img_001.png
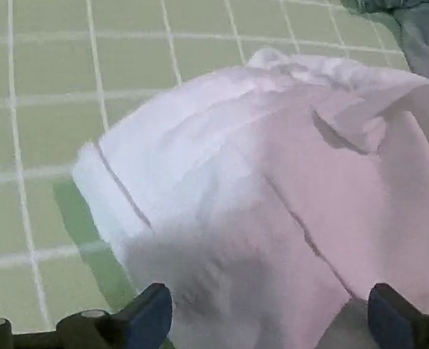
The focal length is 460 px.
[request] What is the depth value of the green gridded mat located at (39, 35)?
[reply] approximately 9.0 in
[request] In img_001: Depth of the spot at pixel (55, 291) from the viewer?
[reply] approximately 7.6 in
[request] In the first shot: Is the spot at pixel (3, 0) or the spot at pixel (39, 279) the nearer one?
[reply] the spot at pixel (39, 279)
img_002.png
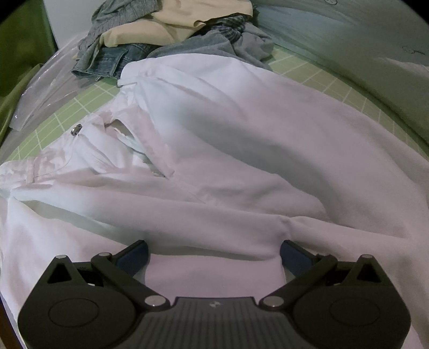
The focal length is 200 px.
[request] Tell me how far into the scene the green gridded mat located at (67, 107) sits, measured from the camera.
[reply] approximately 10.1 in
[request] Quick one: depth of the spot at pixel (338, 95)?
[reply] approximately 10.9 in
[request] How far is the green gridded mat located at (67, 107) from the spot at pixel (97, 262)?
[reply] approximately 12.7 in
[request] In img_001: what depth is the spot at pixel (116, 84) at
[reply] approximately 9.4 in
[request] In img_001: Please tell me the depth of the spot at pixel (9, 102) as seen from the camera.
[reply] approximately 8.3 in
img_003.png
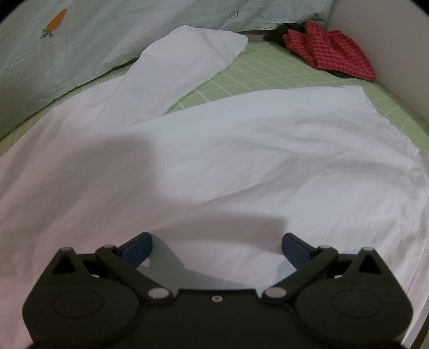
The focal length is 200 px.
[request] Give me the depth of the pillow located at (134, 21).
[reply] approximately 10.6 in
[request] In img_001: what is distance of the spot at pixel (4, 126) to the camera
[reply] approximately 8.1 in
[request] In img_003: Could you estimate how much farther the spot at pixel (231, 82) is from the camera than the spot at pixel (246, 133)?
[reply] approximately 5.4 in
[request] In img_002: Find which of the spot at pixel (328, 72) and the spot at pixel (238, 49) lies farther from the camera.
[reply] the spot at pixel (328, 72)
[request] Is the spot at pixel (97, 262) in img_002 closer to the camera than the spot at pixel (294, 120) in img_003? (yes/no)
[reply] yes
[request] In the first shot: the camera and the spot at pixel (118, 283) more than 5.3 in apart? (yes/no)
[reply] yes
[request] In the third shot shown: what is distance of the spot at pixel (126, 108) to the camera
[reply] approximately 10.2 in
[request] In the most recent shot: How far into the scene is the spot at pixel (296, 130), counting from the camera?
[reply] approximately 9.0 in
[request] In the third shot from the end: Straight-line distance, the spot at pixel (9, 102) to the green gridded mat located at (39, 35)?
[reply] approximately 1.7 in
